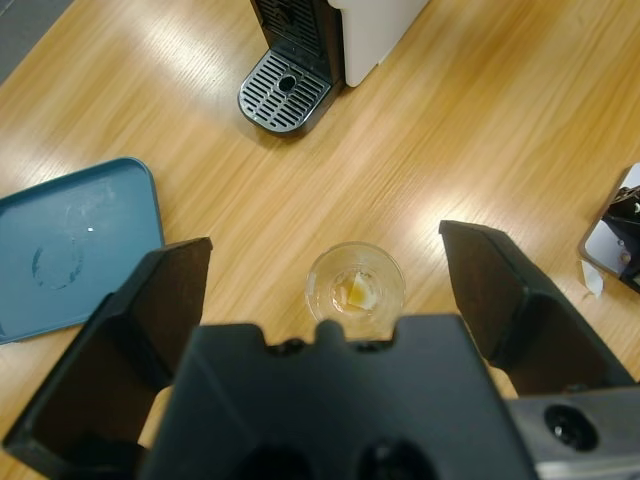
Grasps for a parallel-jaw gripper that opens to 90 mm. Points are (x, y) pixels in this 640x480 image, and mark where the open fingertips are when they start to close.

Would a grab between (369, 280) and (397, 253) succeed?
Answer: Yes

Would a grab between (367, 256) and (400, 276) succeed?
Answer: No

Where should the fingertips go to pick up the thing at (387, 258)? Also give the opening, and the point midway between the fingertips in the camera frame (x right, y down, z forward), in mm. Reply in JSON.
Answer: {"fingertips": [[369, 279], [397, 253]], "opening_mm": 31, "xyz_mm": [46, 6, 240]}

